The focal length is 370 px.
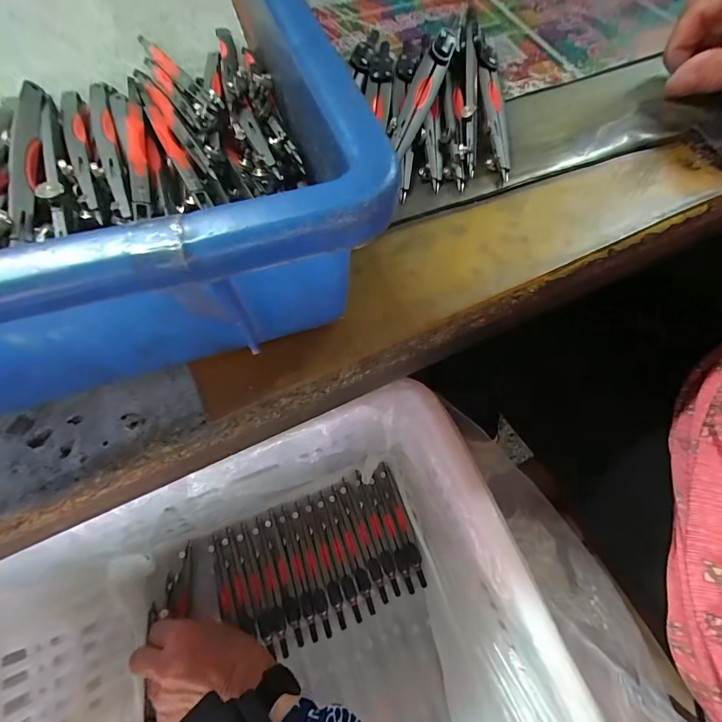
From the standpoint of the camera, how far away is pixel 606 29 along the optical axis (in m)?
0.26

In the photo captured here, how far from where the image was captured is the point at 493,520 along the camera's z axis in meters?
0.24

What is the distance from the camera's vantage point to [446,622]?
384 millimetres

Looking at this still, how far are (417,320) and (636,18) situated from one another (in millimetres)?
306

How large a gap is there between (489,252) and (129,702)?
471 millimetres

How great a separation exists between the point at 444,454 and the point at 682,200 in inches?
7.49

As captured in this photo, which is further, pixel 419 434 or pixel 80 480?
pixel 419 434

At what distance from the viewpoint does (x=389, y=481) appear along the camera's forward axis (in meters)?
0.43

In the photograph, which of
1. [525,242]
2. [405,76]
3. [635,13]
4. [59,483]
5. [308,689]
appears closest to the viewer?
[59,483]

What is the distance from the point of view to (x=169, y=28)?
18.9cm

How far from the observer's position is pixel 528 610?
0.707 ft

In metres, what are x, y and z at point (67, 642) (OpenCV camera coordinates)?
(-0.230, 0.220, 0.290)

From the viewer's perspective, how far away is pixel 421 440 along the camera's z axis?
0.851ft

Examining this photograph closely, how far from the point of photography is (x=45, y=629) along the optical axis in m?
0.28

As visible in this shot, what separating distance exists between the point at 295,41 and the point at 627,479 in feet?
1.45

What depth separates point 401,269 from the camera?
6.80 inches

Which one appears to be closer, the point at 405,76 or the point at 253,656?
the point at 405,76

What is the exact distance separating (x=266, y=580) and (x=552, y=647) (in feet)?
0.95

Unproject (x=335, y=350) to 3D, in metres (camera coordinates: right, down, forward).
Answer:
(-0.011, -0.004, 0.157)

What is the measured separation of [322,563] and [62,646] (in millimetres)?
221

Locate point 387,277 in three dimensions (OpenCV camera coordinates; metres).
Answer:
(0.012, -0.038, 0.169)

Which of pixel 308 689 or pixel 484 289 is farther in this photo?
pixel 308 689

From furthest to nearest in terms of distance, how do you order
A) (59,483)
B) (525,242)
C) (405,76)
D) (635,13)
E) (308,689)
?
(308,689) → (635,13) → (405,76) → (525,242) → (59,483)
